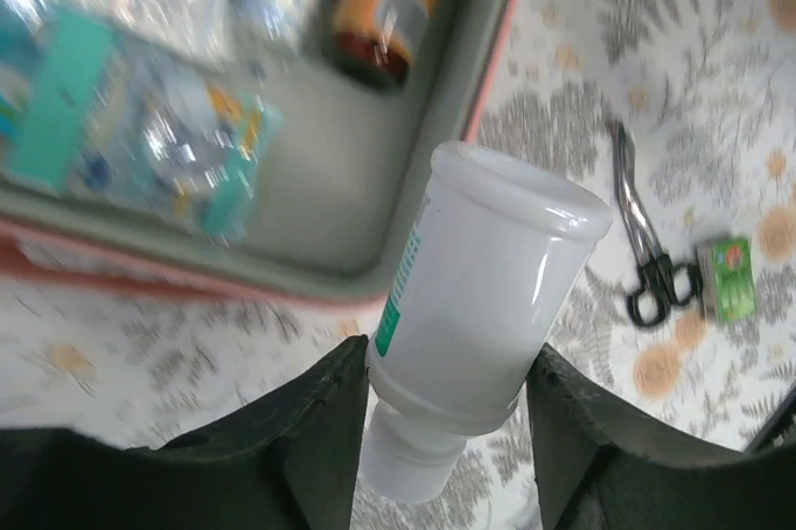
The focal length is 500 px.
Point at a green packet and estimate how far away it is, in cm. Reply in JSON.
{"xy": [724, 256], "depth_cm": 35.3}
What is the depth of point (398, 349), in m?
0.120
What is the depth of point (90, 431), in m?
0.260
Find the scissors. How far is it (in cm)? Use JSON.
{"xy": [658, 269], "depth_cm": 35.2}
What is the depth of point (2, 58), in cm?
21.0
